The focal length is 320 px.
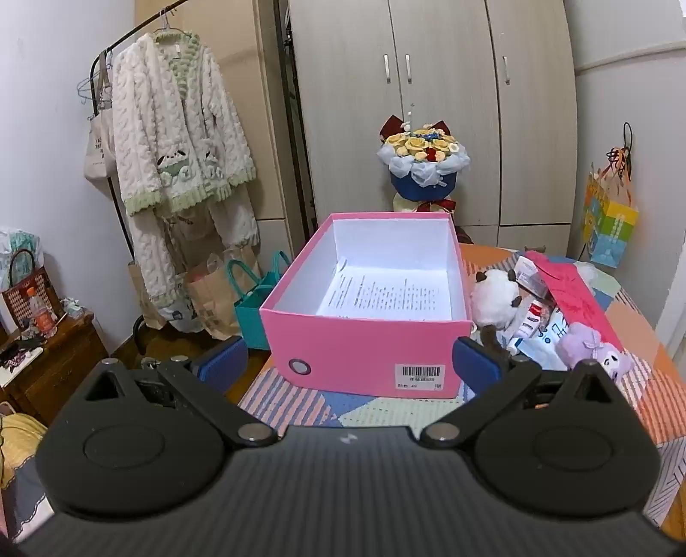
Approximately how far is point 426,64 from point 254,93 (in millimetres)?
679

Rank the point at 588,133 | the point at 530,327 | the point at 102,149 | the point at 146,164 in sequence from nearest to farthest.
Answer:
the point at 530,327, the point at 146,164, the point at 588,133, the point at 102,149

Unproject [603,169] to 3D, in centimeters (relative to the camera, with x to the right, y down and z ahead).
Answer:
(83.2, -30.8, 74.8)

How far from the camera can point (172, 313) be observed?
4.091 feet

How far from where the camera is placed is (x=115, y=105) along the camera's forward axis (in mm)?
694

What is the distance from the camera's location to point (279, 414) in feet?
1.027

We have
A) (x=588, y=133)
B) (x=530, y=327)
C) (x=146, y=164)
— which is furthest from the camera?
(x=588, y=133)

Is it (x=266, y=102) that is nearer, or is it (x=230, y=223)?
(x=266, y=102)

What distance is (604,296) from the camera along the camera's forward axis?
0.423 meters

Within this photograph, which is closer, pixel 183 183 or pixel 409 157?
pixel 409 157

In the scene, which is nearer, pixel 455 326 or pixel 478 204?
pixel 455 326

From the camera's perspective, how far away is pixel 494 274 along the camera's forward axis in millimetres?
404

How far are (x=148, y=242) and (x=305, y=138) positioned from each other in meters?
0.663

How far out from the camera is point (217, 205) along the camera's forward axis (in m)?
1.231

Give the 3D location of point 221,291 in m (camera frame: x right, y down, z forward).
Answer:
(-0.477, 0.103, 1.155)

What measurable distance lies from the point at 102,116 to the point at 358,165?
1099 millimetres

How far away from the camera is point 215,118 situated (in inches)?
41.24

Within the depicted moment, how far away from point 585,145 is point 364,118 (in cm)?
87.6

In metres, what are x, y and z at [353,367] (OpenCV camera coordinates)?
(0.008, 0.105, 0.314)

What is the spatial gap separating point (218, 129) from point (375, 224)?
86.7cm

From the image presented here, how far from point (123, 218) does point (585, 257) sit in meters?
2.072

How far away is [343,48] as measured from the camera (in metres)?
0.928

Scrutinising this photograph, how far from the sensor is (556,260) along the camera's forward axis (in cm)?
56.7
